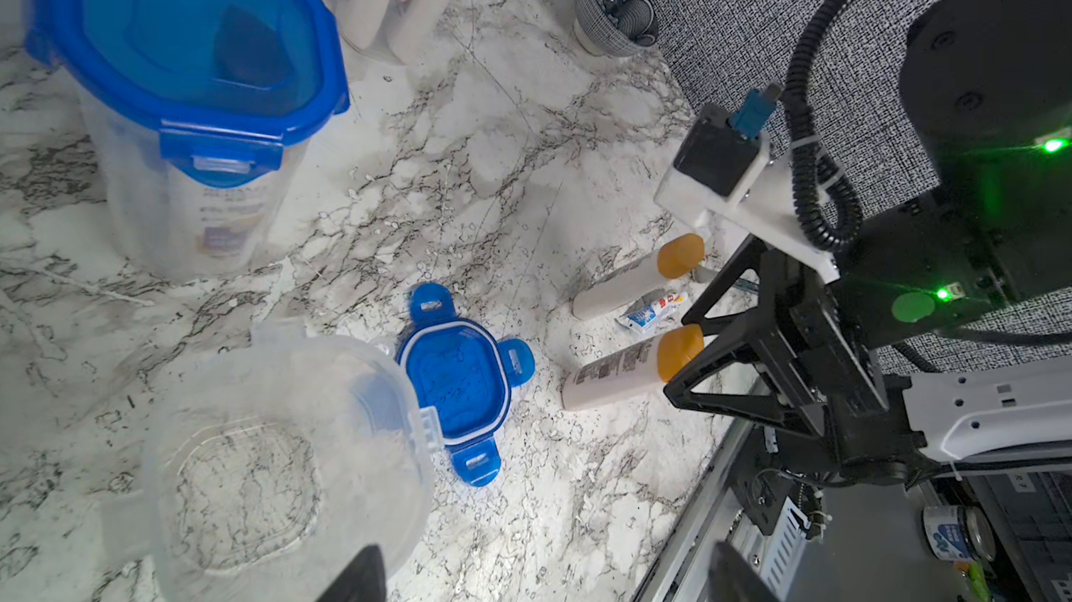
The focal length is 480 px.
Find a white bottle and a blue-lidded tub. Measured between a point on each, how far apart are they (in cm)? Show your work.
White bottle: at (671, 262), depth ≈ 33.2 cm
Blue-lidded tub: at (183, 23), depth ≈ 15.2 cm
Difference across the image ≈ 21.5 cm
Depth difference = 33.2 − 15.2 = 18.0 cm
Total distance = √(difference across the image² + depth difference²) = √(21.5² + 18.0²) = 28.0 cm
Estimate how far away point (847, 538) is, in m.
0.561
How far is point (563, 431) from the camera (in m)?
0.369
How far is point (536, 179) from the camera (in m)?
0.435
